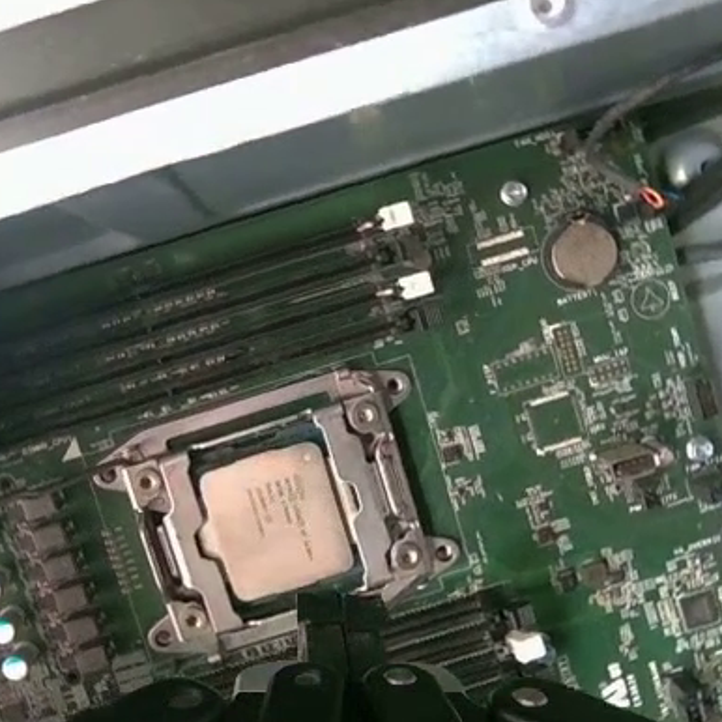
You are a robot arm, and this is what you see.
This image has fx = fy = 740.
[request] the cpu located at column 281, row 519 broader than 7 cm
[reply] no
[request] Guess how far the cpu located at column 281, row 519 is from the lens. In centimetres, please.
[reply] 23.1
